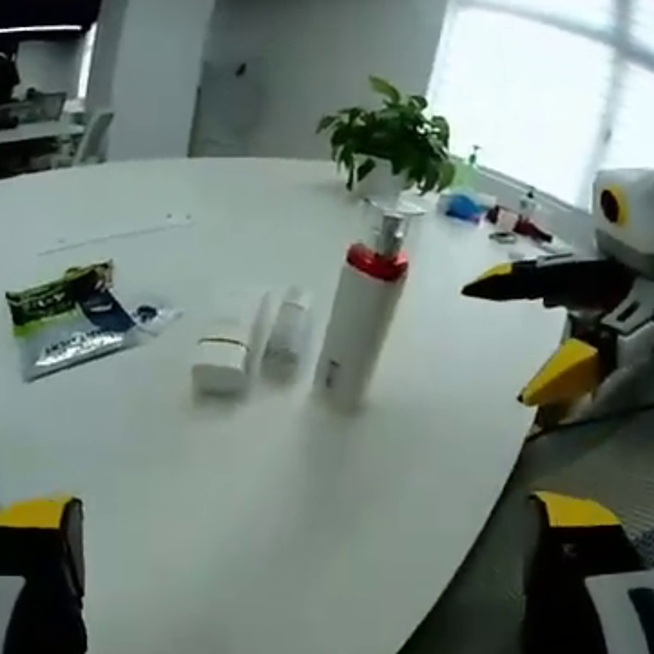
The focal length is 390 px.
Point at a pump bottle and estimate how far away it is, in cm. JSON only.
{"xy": [361, 325], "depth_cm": 26.6}
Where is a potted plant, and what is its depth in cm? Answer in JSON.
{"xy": [388, 136], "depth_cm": 88.6}
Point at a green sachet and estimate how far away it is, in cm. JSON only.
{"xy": [73, 314], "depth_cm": 33.4}
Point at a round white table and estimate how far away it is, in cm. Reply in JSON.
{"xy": [261, 509], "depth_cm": 22.0}
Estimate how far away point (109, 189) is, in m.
0.724
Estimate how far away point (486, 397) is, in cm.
36.1
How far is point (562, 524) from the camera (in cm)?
7.5
